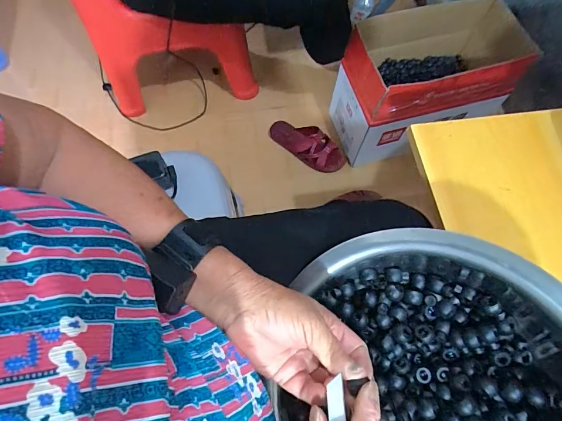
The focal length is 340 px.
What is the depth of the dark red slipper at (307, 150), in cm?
98.6
